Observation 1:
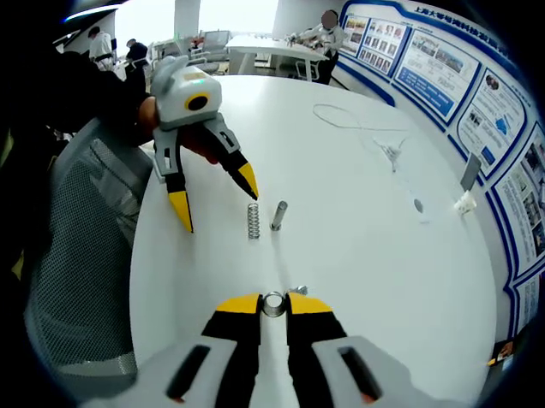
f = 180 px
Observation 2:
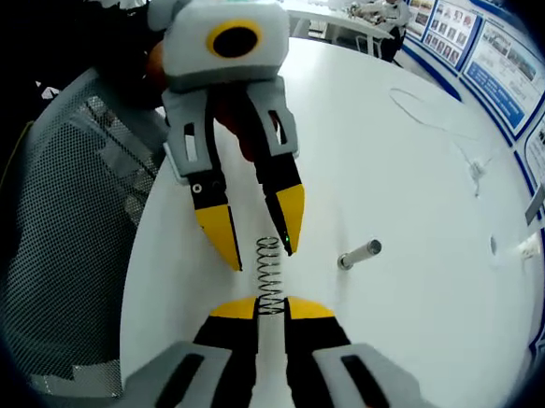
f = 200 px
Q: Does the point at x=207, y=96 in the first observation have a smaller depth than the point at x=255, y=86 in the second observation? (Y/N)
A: N.
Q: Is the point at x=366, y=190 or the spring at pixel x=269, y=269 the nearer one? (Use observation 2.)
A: The spring at pixel x=269, y=269.
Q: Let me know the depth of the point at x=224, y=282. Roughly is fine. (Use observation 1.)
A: Roughly 8 inches.
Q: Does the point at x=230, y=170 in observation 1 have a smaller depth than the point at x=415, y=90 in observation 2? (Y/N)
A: Y.
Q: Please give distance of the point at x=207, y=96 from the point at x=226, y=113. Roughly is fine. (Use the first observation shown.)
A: Roughly 12 inches.
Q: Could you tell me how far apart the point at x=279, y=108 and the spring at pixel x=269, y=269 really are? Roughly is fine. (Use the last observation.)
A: Roughly 5 inches.
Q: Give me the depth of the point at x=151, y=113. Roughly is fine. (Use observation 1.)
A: Roughly 7 inches.
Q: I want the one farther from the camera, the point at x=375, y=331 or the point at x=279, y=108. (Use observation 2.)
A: The point at x=375, y=331.
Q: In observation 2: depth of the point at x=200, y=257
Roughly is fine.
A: Roughly 7 inches.
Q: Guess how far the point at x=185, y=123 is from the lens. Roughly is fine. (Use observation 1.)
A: Roughly 7 inches.
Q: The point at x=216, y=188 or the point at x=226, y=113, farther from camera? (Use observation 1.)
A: The point at x=226, y=113.
